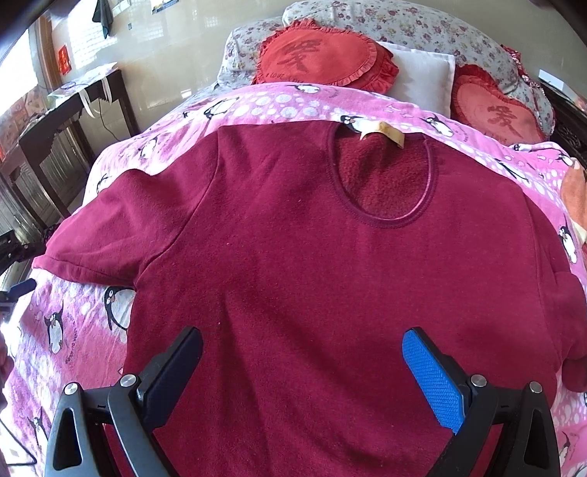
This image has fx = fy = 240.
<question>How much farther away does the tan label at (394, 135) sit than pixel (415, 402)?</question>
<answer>The tan label at (394, 135) is 3.5 inches farther back.</answer>
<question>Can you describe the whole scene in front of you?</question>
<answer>I see a dark red long-sleeved shirt spread out on a bed with a pink sheet patterned with penguins. Pillows lie at the far end of the bed, and there is a dark wooden piece of furniture on the left. Black gripper fingers with blue pads reach in from the bottom of my view.</answer>
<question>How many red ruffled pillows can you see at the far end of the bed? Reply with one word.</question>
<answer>Two</answer>
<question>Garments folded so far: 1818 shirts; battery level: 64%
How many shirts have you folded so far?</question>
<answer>I have folded 1818 shirts so far.</answer>
